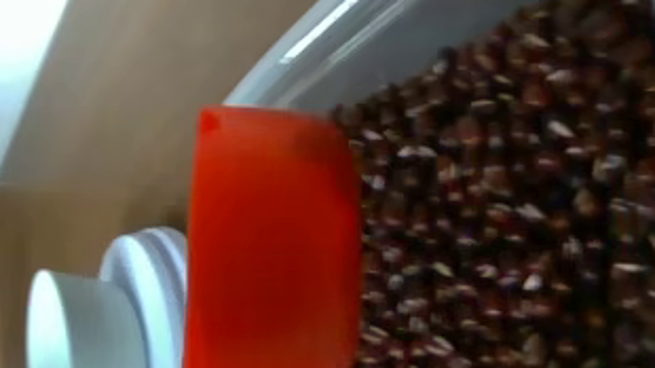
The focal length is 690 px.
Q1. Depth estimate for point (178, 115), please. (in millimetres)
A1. Its depth is about 428 millimetres.

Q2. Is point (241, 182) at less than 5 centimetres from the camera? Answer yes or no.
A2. No

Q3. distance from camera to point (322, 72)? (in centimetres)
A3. Looks like 18.3 centimetres.

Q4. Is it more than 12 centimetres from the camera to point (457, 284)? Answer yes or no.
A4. Yes

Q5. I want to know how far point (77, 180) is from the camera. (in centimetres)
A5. 63.8 centimetres from the camera.

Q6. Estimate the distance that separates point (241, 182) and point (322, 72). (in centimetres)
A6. Estimated: 8.6 centimetres.

